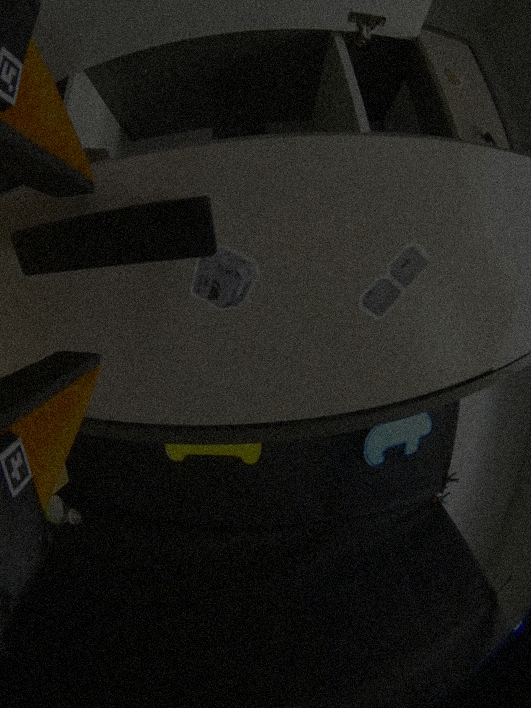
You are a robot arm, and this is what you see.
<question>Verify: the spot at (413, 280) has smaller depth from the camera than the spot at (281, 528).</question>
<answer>yep</answer>
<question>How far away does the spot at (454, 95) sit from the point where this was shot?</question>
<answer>Looks like 295mm.</answer>
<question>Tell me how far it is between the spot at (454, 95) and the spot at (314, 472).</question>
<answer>Straight line: 1080mm.</answer>
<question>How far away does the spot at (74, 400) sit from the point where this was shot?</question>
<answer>Looks like 113mm.</answer>
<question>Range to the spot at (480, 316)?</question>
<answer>Its depth is about 295mm.</answer>
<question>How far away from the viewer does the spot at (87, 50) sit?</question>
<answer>Somewhere near 247mm.</answer>
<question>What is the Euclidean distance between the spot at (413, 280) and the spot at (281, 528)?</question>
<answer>About 1081mm, straight-line.</answer>
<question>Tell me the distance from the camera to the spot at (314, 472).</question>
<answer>Around 1075mm.</answer>
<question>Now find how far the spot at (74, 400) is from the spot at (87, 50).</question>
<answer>I get 473mm.</answer>
